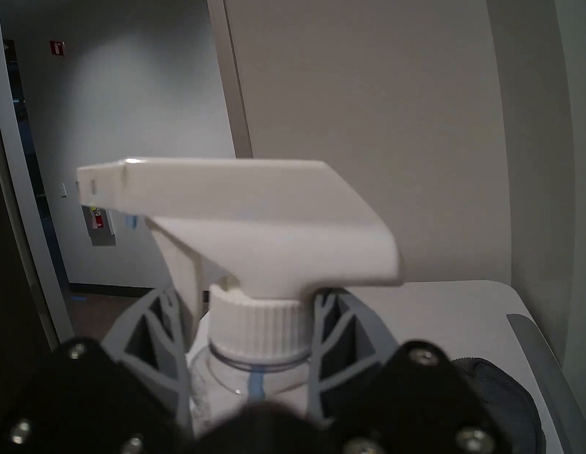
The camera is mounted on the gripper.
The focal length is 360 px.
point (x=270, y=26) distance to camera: 59.7 centimeters
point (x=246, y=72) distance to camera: 63.8 centimeters
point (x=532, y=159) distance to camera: 43.4 centimeters
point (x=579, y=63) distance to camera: 27.4 centimeters
